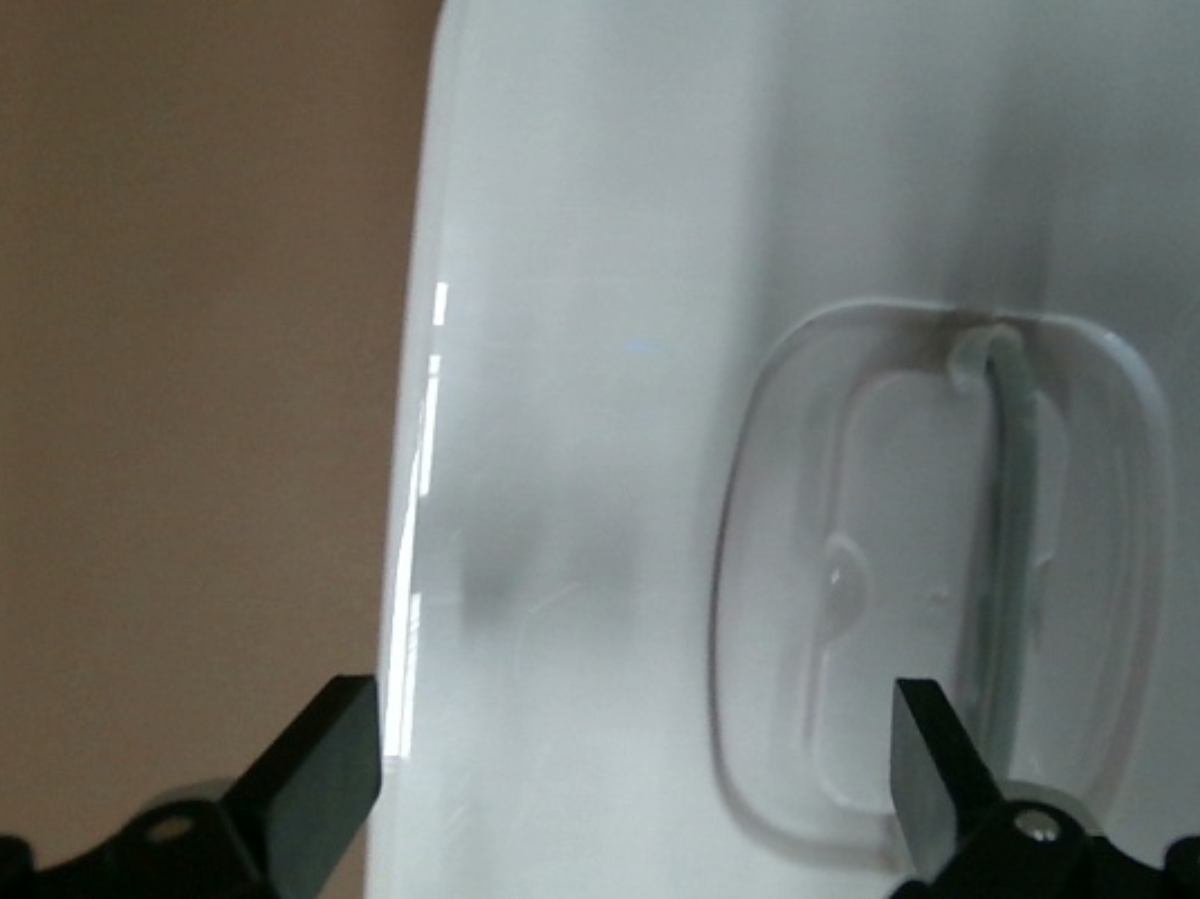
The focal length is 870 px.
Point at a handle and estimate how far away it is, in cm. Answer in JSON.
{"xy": [1012, 518], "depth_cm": 19.6}
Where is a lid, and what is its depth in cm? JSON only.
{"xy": [642, 229], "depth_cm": 18.6}
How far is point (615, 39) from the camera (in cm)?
18.1
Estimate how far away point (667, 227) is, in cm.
18.6
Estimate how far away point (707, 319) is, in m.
0.189
